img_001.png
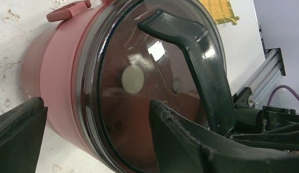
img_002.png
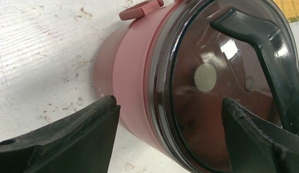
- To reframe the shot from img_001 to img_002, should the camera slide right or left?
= left
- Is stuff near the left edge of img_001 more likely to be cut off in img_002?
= no
